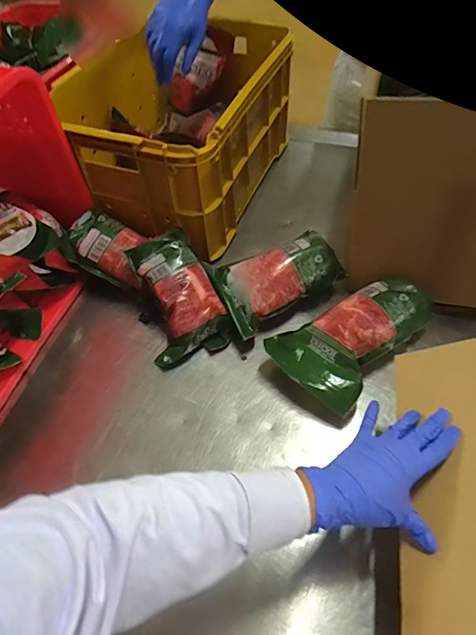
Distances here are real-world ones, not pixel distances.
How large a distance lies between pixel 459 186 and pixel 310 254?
0.779 feet

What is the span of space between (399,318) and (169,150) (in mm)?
431

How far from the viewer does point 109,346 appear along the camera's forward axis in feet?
2.436

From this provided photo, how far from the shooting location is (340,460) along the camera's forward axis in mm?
417

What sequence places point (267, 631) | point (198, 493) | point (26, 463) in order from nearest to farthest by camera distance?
point (198, 493), point (267, 631), point (26, 463)

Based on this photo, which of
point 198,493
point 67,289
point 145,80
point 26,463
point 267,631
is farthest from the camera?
point 145,80

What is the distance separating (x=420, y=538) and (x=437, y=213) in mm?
471

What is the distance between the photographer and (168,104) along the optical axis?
42.79 inches

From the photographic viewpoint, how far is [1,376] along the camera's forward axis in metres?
0.675

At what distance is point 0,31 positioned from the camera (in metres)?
1.098

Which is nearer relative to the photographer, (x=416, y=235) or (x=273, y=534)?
(x=273, y=534)

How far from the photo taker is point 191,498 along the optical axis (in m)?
0.333

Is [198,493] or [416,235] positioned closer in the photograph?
[198,493]

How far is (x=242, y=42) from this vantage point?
982mm

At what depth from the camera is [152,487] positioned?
13.11 inches

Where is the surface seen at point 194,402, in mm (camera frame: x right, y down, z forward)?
(-66, 131, 661)

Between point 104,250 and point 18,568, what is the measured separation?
23.02 inches

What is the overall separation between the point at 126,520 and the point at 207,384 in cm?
37.9

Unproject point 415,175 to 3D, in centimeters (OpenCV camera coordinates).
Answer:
(27.3, -21.8, 66.3)

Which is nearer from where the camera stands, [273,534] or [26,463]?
[273,534]

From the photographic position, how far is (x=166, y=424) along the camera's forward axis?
2.116 ft

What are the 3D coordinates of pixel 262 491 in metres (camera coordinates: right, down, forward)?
(0.021, 0.144, 0.357)

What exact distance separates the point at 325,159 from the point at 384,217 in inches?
15.56
